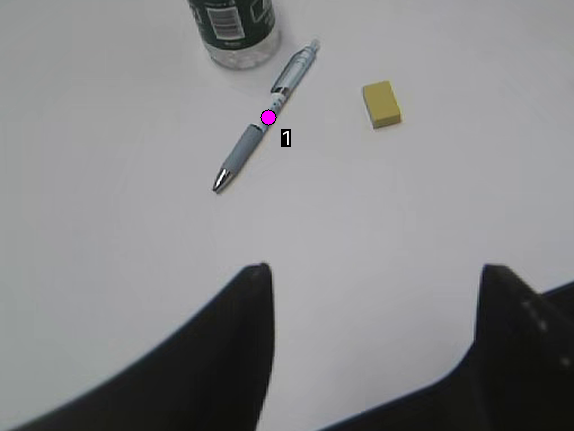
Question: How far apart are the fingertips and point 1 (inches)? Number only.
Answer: 11.8

